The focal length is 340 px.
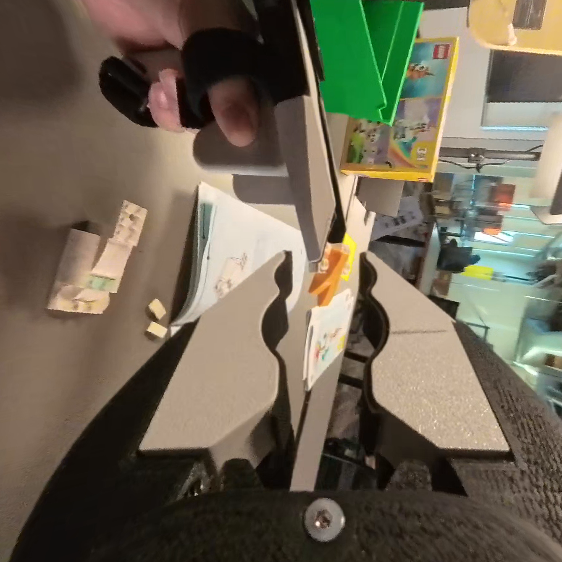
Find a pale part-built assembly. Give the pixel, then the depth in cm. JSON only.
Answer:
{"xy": [94, 266], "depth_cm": 21.8}

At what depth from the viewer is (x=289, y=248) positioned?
1.304 ft

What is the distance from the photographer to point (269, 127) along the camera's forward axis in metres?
0.149

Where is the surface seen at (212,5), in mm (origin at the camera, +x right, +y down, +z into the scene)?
(-26, -115, 150)

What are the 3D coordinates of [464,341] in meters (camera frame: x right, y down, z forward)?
(0.048, 0.016, 0.081)

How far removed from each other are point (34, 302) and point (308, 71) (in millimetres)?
191

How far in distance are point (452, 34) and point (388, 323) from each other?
426.3 centimetres

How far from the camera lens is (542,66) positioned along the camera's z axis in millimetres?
1637

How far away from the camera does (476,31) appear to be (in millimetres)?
456

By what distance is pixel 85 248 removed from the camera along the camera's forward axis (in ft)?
0.706

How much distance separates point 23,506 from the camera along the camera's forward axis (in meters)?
0.228

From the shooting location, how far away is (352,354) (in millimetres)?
2746

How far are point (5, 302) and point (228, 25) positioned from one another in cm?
17.8

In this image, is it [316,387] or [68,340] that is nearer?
[68,340]

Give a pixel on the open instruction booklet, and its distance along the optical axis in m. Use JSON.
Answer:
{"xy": [229, 253], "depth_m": 0.314}

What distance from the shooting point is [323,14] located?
0.912 feet

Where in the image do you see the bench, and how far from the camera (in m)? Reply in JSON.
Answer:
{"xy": [11, 384], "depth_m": 0.211}

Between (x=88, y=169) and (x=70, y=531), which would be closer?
(x=70, y=531)

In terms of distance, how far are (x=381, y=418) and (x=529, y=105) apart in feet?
17.814
